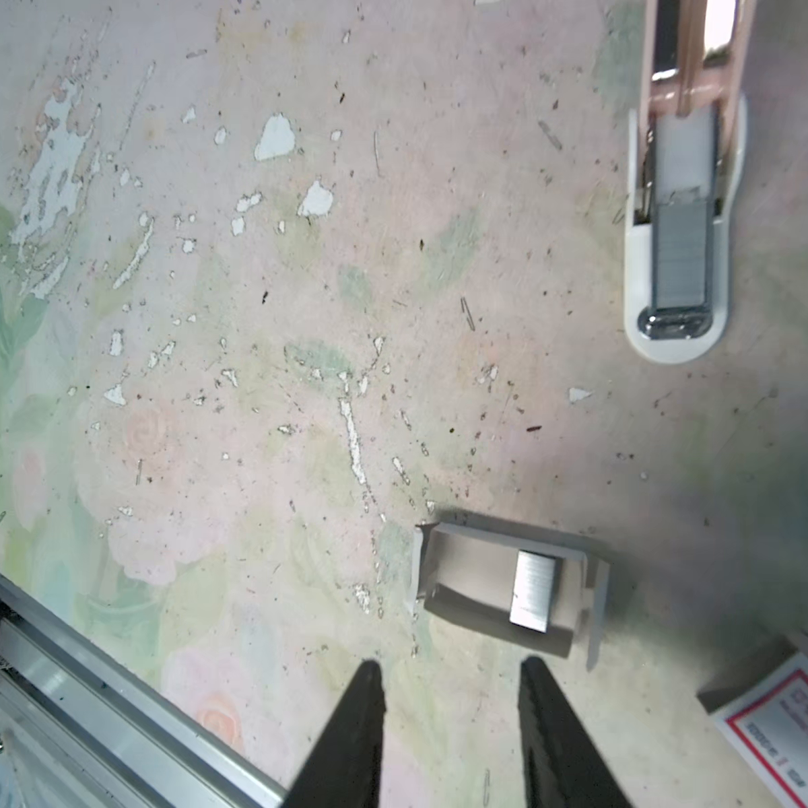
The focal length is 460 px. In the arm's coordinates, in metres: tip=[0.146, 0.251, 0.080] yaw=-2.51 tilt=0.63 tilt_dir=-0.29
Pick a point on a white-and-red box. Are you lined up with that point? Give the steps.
White-and-red box: at (786, 719)
Going straight down, the gripper lands at: (514, 588)
Offset right in the image ≈ 0.074 m
Offset up in the image ≈ -0.023 m
Image right, in the arm's axes = (cos(yaw), sin(yaw)) = (cos(-2.51), sin(-2.51)) = (-0.807, -0.590)
Image up, in the arm's axes = (-sin(yaw), cos(yaw)) = (0.590, -0.807)
Move = offset right * image right + offset up * image up = 0.074 * (-0.807, -0.590) + (-0.023) * (0.590, -0.807) = (-0.073, -0.025) m
New position = tip + move = (0.146, 0.251) + (-0.073, -0.025) = (0.073, 0.226) m
Length of the move = sqrt((-0.073)^2 + (-0.025)^2) = 0.077 m
Lined up (within 0.02 m)? 0.077 >= 0.02, so no
